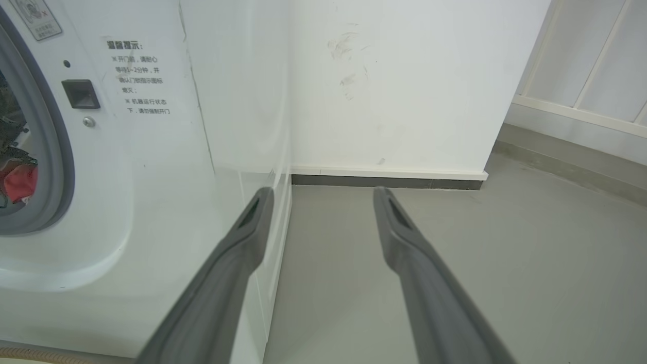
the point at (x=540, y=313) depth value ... 54.5 cm.
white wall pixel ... (x=393, y=84)
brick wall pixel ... Brick wall not visible.
